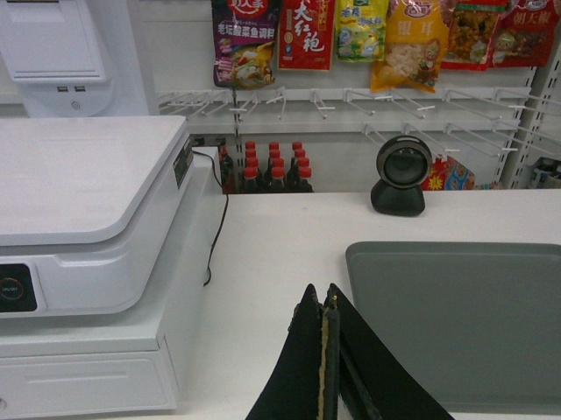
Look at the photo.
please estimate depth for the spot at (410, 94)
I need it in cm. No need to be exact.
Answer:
103 cm
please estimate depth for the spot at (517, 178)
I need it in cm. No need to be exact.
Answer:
121 cm
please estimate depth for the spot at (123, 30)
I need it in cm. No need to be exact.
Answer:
48 cm
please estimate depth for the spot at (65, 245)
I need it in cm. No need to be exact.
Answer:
24 cm
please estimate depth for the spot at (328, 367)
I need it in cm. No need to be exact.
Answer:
8 cm
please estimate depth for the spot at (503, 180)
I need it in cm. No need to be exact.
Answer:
123 cm
